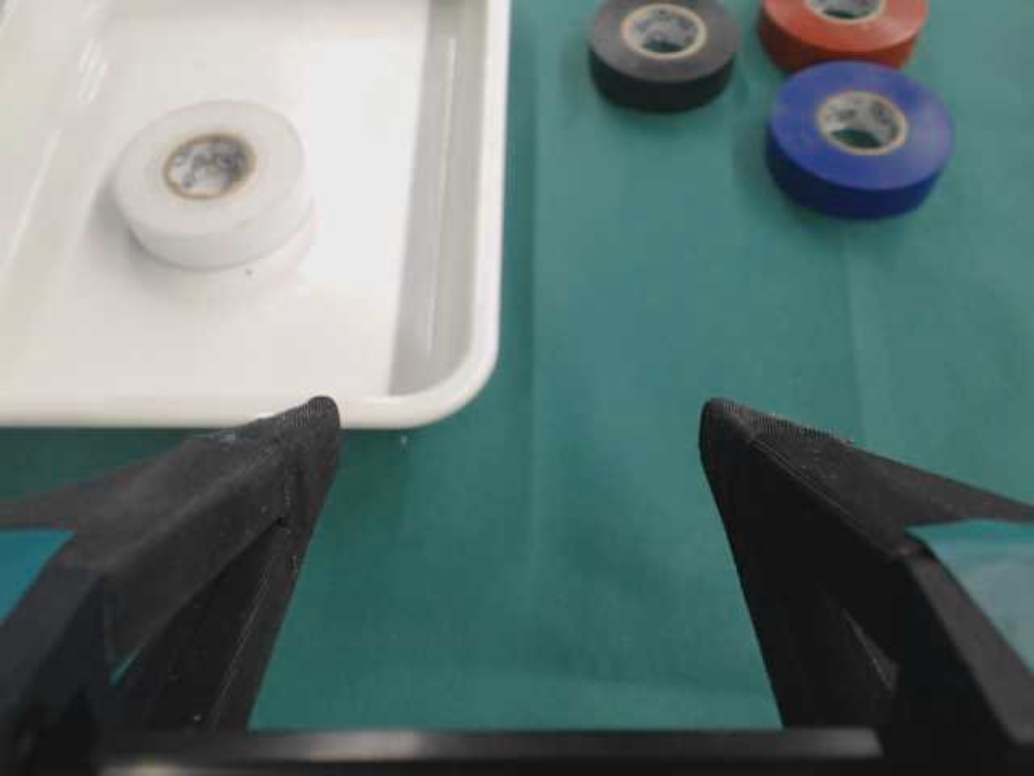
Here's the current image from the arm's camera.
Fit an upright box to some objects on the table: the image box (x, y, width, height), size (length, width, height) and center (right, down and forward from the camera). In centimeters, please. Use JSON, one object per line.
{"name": "blue tape roll", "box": [767, 61, 186, 157], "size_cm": [7.4, 7.2, 1.9], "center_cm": [14.3, -10.3, 43.4]}

